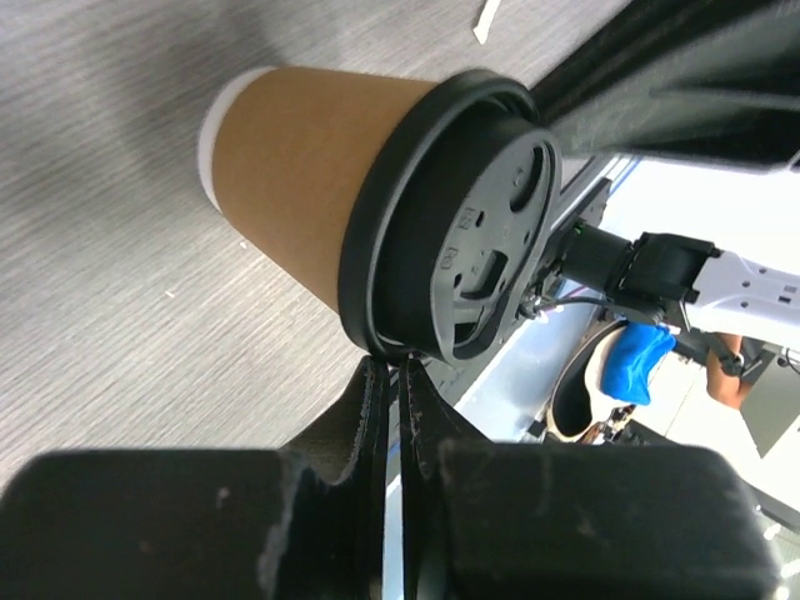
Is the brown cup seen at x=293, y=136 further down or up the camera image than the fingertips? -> Up
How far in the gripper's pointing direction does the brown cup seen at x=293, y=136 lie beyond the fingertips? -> Approximately 3.9 centimetres
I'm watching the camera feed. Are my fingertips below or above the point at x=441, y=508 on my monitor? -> Above
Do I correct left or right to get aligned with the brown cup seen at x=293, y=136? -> Left
